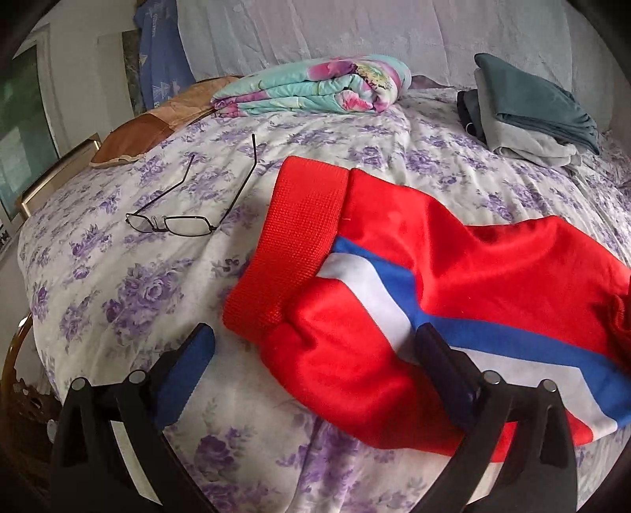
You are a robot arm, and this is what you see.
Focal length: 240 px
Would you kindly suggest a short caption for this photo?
Gripper over clothes on a bed

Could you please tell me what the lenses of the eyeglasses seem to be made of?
Clear glass or plastic

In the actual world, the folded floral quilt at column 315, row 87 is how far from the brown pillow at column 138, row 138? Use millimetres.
427 mm

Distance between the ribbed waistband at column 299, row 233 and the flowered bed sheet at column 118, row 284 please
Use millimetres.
146 mm

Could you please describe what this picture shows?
A dark two-fingered gripper is positioned over a red garment with blue and white stripes on a bed with a purple floral sheet, with eyeglasses, a floral quilt and folded fabrics also lying on the bed.

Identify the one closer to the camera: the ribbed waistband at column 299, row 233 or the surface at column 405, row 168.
The ribbed waistband at column 299, row 233

